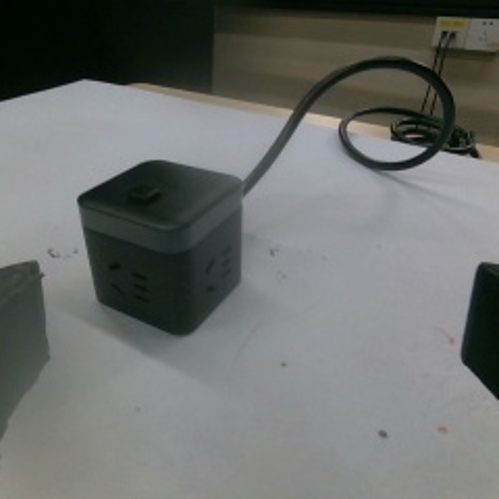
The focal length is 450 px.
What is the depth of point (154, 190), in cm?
20.0
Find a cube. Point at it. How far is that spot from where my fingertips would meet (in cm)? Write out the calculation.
Where the fingertips would meet: at (247, 275), depth: about 11.2 cm
Cube: at (163, 244), depth: about 18.1 cm
Forward = object depth - fingertip depth = 18.1 - 11.2 = 6.9 cm
Right of the fingertips: about -2.8 cm
Down from the fingertips: about -0.8 cm
Total distance = sqrt(forward^2 + right^2 + down^2) = sqrt(6.9^2 + (-2.8)^2 + (-0.8)^2) = 7.5 cm
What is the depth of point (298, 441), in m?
0.160
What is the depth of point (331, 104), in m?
1.498
